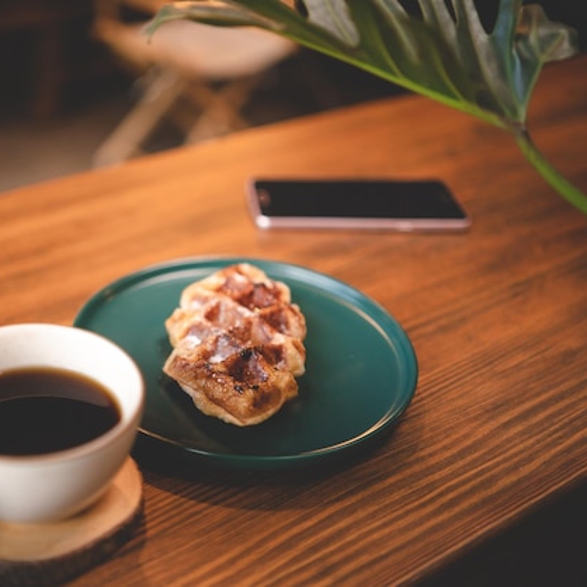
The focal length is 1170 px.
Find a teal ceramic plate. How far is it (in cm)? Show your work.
Position in the image: (327, 386)
Endpoints: (75, 325), (412, 395)
Apparent span = √((412 − 75)² + (395 − 325)²) = 344 px
Real span ≈ 18.7 cm
Depth = focal length × real span / apparent span = 1170 × 18.7 / 344 = 63.6 cm
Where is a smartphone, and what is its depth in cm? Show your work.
Position in the image: (354, 205)
Endpoints: (247, 200), (466, 214)
Apparent span = √((466 − 247)² + (214 − 200)²) = 219 px
Real span ≈ 15.3 cm
Depth = focal length × real span / apparent span = 1170 × 15.3 / 219 = 81.7 cm
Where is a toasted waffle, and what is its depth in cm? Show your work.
Position in the image: (238, 344)
Endpoints: (231, 266), (243, 424)
Apparent span = √((243 − 231)² + (424 − 266)²) = 158 px
Real span ≈ 8.5 cm
Depth = focal length × real span / apparent span = 1170 × 8.5 / 158 = 62.9 cm
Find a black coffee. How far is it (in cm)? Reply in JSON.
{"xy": [30, 412], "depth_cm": 53.9}
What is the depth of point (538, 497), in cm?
57.1
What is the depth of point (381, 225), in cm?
79.7
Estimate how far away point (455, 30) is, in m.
0.64
